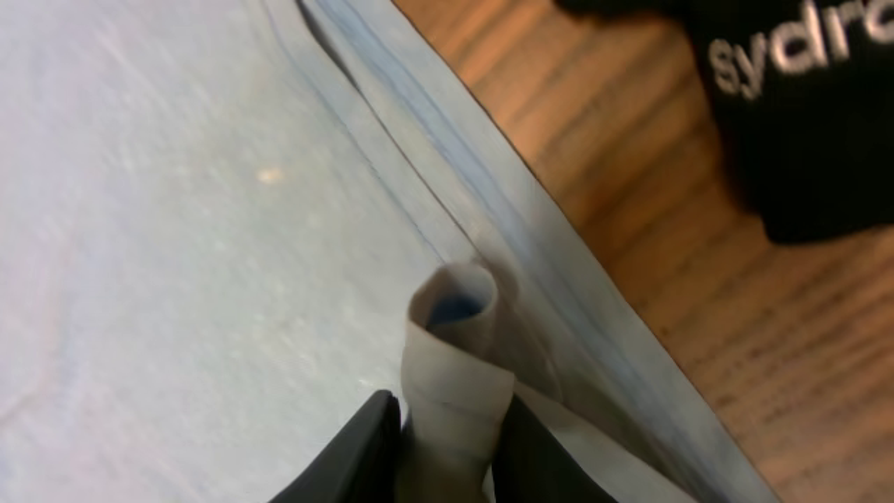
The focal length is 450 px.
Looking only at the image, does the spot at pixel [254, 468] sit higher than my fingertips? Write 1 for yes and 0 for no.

0

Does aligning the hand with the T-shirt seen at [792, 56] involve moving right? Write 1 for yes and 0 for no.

1

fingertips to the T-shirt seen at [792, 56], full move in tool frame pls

right by 5.7 cm / up by 6.9 cm / forward by 0.8 cm

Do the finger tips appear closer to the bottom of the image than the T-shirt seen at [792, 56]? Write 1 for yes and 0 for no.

1

